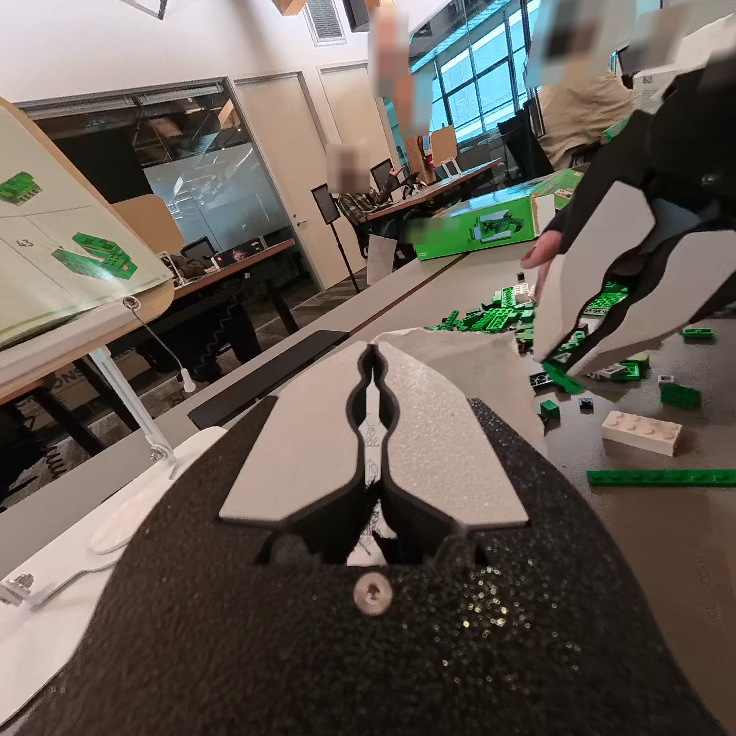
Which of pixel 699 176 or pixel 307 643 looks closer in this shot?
pixel 307 643

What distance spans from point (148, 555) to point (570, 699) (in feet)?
0.220

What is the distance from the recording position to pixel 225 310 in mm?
1602

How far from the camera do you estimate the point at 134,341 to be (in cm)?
137.5

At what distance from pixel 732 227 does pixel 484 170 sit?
331.1 centimetres

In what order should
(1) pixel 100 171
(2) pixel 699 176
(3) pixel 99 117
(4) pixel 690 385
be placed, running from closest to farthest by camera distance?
(2) pixel 699 176 → (4) pixel 690 385 → (1) pixel 100 171 → (3) pixel 99 117

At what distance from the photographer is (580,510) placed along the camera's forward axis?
66mm

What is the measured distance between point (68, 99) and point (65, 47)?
1.280ft

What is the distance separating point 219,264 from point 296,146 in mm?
3030

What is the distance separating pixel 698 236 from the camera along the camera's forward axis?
0.480 ft

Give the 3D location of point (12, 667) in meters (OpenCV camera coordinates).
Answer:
(-0.223, 0.187, 0.203)

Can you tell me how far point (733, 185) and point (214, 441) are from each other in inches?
17.08

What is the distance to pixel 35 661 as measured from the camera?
7.94 inches

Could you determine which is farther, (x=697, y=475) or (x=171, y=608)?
(x=697, y=475)

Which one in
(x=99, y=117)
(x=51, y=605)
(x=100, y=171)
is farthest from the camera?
(x=99, y=117)

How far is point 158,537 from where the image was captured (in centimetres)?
6.0

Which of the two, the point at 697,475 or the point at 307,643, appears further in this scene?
the point at 697,475

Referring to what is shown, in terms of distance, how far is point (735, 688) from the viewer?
0.336 ft

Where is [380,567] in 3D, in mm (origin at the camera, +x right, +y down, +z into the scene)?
(2, 32, 53)

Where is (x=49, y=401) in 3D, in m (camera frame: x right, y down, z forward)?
(-1.466, 0.156, 1.495)

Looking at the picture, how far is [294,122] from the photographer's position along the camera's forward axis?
3.947 metres

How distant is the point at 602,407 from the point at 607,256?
0.107 metres

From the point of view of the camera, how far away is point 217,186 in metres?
3.520
